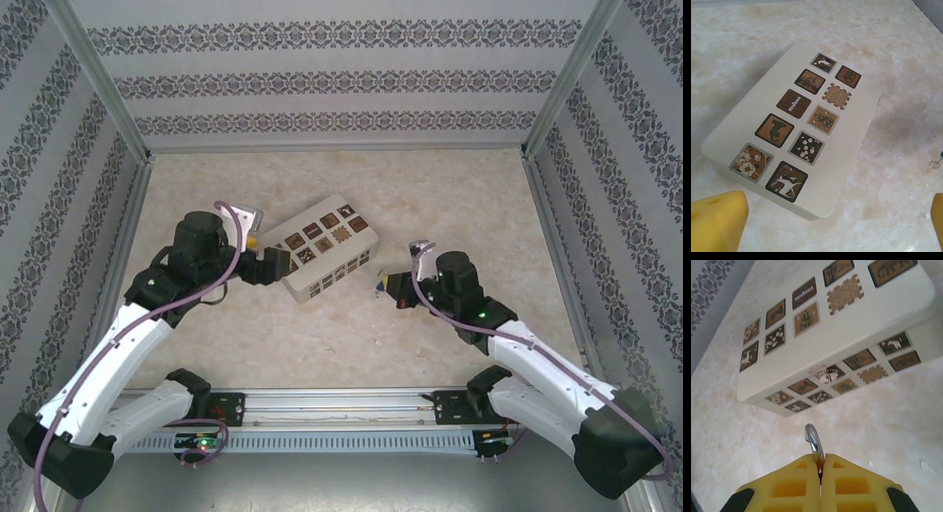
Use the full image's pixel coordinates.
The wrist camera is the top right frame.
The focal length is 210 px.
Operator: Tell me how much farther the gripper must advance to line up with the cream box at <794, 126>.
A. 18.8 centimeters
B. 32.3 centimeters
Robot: A
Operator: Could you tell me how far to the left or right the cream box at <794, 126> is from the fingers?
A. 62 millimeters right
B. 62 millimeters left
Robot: B
